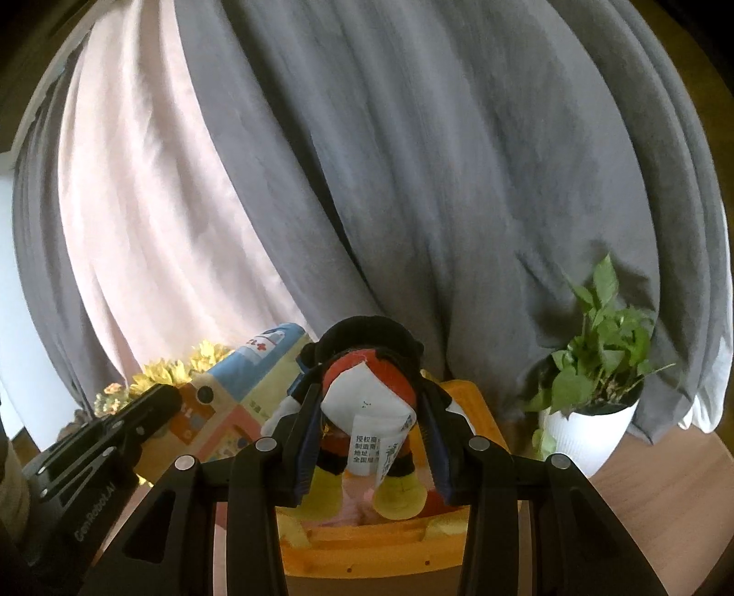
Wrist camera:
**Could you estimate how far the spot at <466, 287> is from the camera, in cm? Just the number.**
29.7

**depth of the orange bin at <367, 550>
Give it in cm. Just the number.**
18.5

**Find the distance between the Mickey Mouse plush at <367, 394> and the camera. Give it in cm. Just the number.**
9.8

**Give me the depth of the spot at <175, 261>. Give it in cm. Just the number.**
36.0

